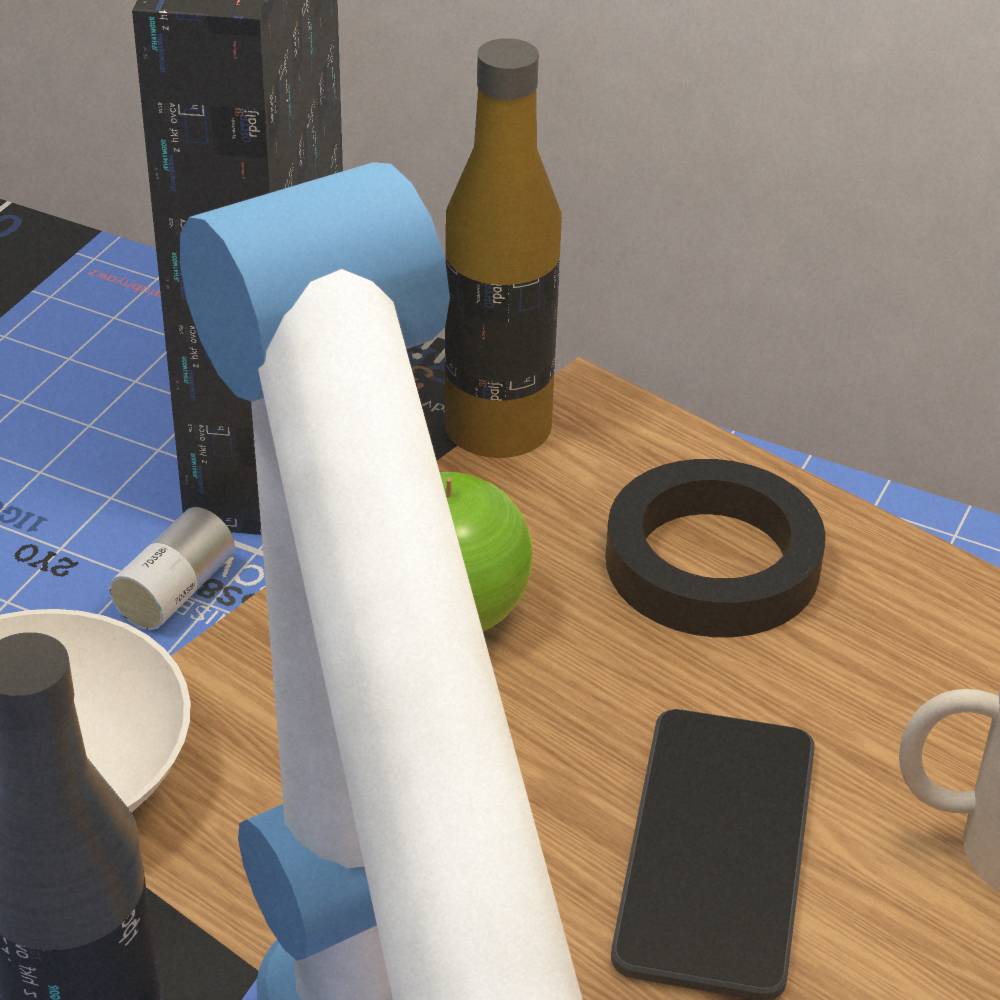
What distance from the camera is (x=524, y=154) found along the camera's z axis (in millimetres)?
1055

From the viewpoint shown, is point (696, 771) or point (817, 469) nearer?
point (696, 771)

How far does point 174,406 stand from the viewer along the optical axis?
3.469 ft

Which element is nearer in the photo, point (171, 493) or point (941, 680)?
point (941, 680)

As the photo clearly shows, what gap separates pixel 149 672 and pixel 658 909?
263mm

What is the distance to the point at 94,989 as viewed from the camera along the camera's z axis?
784 millimetres

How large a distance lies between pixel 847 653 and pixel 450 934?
59.4 cm

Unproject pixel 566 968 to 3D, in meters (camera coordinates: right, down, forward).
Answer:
(0.015, 0.109, 0.492)

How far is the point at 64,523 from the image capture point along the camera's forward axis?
3.649ft

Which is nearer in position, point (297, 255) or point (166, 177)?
point (297, 255)

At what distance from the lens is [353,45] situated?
1.557 m

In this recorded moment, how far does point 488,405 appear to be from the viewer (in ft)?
3.732

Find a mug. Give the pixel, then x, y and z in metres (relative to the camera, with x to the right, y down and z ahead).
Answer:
[962, 802], at (0.205, 0.134, 0.940)

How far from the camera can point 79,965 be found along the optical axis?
2.532 ft

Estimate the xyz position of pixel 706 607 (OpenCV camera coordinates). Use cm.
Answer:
(10.2, 5.3, 104.5)

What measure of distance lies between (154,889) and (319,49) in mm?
429

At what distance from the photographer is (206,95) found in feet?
3.082

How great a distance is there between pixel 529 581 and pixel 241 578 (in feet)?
0.483
